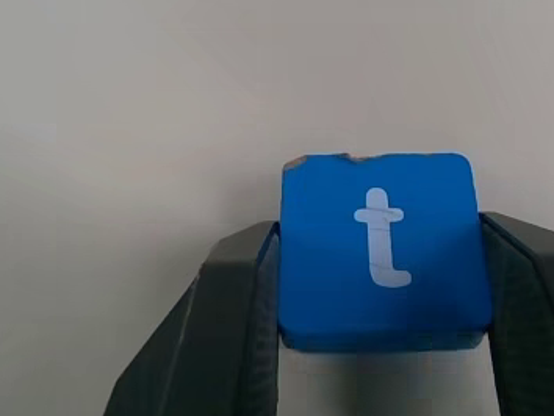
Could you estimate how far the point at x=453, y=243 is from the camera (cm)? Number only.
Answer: 9.3
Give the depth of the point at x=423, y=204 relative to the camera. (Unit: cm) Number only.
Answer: 9.7
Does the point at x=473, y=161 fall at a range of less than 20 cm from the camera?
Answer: Yep.
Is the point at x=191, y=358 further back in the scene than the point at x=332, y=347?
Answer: Nope.
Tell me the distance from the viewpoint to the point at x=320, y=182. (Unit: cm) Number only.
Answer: 10.2
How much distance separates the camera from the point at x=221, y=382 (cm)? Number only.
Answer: 6.3
